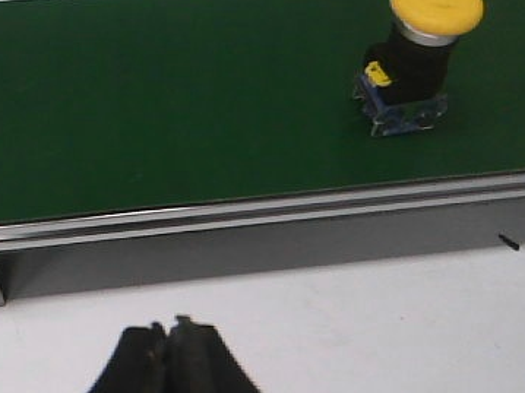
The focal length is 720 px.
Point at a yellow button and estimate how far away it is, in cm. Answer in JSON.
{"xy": [437, 3], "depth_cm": 30.8}
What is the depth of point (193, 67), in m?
0.37
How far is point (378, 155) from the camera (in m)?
0.34
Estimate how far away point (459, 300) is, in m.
0.38
